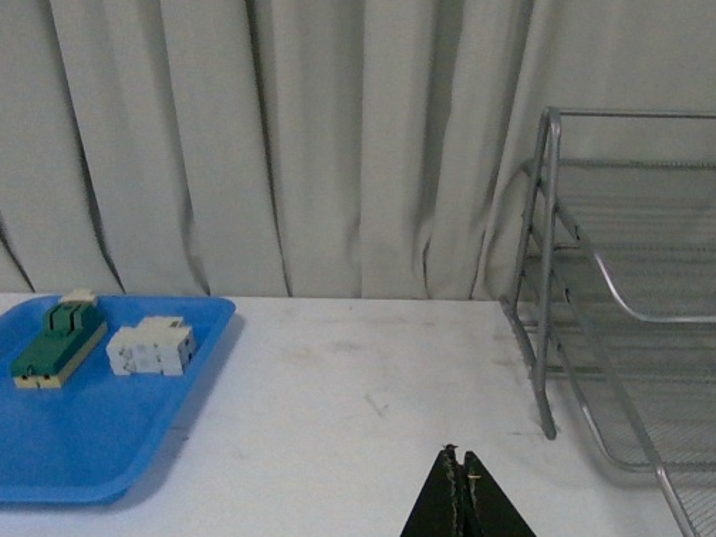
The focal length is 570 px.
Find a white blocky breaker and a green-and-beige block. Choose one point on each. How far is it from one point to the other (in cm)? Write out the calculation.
White blocky breaker: at (151, 345), depth ≈ 57.4 cm
Green-and-beige block: at (58, 344), depth ≈ 59.0 cm
Gap across the image ≈ 10.5 cm
Depth gap = 59.0 - 57.4 = 1.6 cm
Distance = √(gap across the image² + depth gap²) = √(10.5² + 1.6²) = 10.6 cm
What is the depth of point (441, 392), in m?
0.574
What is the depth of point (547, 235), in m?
0.522
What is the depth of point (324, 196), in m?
0.669
